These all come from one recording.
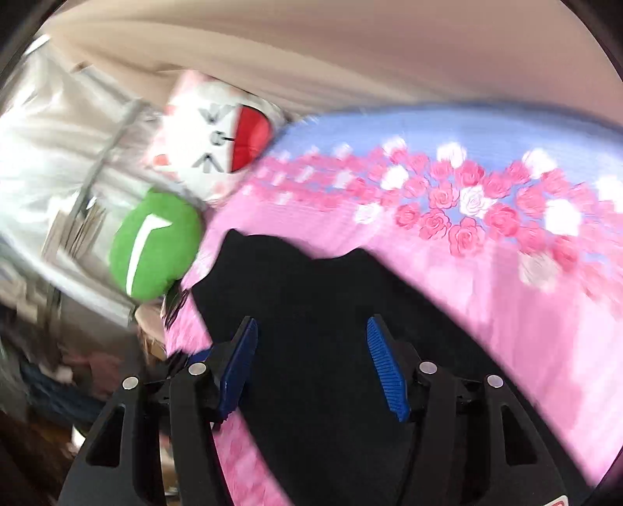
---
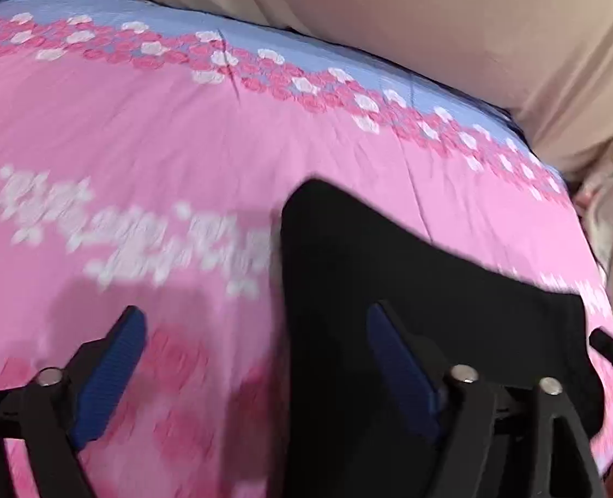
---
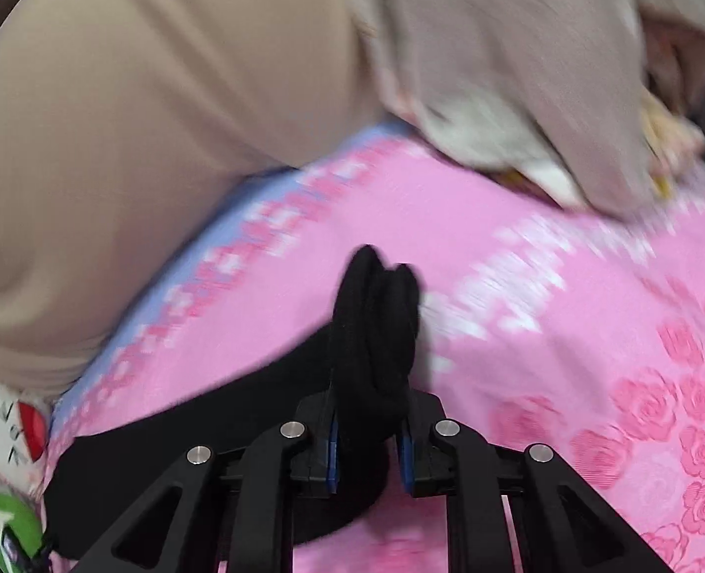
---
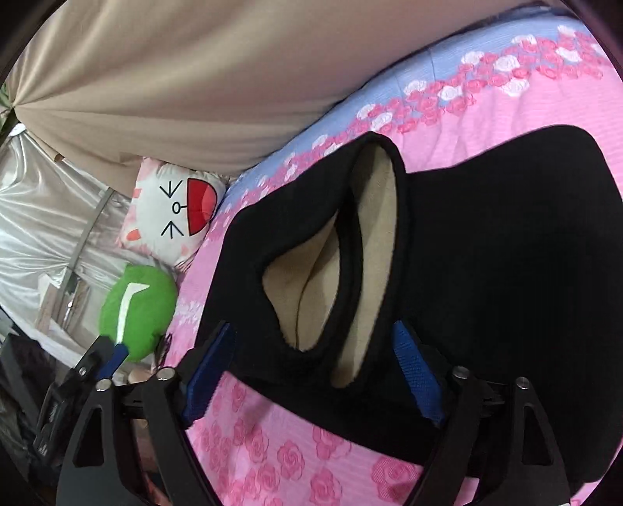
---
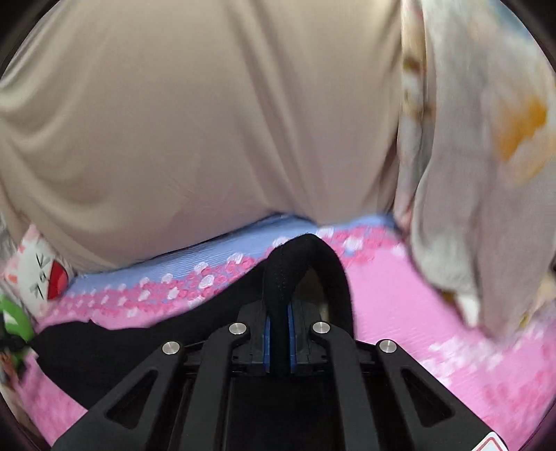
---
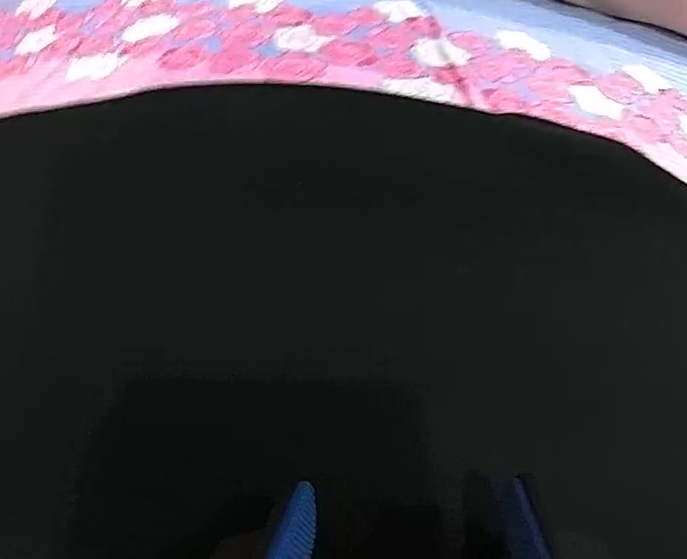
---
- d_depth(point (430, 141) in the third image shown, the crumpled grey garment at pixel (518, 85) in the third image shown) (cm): 10.3
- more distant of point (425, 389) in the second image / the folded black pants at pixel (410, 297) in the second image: folded black pants at pixel (410, 297) in the second image
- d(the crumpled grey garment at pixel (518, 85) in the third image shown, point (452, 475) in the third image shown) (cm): 27.9
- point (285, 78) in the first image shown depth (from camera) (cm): 31.2
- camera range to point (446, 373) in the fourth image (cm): 6.7
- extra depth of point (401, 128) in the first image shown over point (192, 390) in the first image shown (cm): 23.4
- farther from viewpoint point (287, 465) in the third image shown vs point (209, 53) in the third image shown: point (209, 53) in the third image shown
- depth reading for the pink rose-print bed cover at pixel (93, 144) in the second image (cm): 22.4
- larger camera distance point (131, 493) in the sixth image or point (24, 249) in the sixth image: point (24, 249) in the sixth image
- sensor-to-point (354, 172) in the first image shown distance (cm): 32.4
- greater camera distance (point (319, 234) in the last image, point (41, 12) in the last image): point (41, 12) in the last image
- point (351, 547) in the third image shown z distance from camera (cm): 13.1
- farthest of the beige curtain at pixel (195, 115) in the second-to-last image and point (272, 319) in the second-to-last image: beige curtain at pixel (195, 115) in the second-to-last image
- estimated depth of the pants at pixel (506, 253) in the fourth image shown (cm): 9.4
